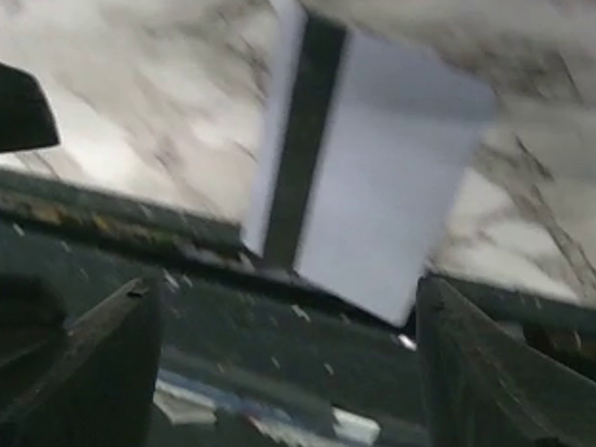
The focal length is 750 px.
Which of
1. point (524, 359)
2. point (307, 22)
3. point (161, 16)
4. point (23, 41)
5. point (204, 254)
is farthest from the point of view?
point (204, 254)

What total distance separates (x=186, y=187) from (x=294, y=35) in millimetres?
71

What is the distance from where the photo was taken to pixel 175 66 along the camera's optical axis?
20.3cm

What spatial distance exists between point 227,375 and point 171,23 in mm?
146

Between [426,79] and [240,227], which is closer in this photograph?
[426,79]

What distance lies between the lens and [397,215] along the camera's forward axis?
0.198 m

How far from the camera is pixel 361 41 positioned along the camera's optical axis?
170mm

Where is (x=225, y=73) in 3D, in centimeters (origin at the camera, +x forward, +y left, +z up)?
(19.5, 1.9, 3.9)

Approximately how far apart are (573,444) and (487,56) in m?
0.108

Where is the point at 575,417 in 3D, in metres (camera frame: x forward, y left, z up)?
(0.078, -0.029, -0.020)

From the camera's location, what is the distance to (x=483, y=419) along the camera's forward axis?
0.089 m

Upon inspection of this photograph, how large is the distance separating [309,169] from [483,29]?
6.5cm

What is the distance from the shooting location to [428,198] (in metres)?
0.189

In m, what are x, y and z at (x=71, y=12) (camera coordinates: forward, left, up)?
(0.209, 0.063, 0.059)

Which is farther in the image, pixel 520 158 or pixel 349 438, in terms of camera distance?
pixel 349 438

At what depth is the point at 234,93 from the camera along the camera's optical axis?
0.198m

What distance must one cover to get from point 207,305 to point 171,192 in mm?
51

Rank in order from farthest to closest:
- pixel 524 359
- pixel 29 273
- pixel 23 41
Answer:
1. pixel 29 273
2. pixel 23 41
3. pixel 524 359

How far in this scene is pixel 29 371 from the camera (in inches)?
3.85

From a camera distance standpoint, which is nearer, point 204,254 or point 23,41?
point 23,41

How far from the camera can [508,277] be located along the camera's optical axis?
0.193 metres

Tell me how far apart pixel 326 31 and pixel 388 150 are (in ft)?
0.109

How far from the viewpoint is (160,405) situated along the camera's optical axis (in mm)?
318
